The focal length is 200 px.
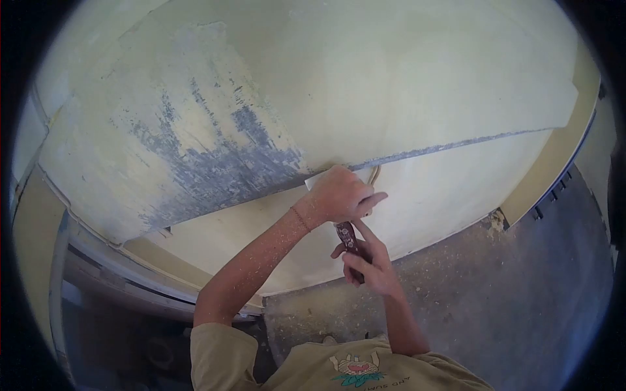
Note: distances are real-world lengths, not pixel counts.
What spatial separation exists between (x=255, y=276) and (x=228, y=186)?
0.488 feet

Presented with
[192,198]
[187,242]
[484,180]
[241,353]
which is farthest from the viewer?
[484,180]

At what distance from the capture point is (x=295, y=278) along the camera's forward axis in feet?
4.041

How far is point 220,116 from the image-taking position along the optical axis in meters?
0.206

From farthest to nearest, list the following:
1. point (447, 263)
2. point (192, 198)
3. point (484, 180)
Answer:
point (447, 263) > point (484, 180) > point (192, 198)

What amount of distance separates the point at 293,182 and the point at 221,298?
0.732ft

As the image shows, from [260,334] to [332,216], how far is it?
5.017 feet

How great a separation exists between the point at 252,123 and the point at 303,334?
1.475m

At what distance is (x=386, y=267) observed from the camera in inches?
11.61

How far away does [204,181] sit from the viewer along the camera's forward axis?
0.279m

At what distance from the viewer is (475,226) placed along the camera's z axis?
1485mm

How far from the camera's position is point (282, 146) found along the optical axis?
271 millimetres

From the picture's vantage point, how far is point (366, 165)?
0.347m

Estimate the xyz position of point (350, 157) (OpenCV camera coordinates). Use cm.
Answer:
(5.2, -6.8, 32.3)

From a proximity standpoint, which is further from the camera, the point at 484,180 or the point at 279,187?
the point at 484,180

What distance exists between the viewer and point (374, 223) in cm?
76.7

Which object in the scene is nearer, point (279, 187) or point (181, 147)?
point (181, 147)

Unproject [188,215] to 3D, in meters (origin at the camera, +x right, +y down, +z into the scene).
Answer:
(-0.252, 0.033, 0.329)

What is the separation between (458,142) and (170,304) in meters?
1.115

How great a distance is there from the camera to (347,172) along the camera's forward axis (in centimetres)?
28.8

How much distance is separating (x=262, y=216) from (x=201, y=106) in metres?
0.364

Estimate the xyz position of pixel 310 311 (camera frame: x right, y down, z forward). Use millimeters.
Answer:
(-56, 827, 1311)

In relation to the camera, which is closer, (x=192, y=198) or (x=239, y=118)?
(x=239, y=118)
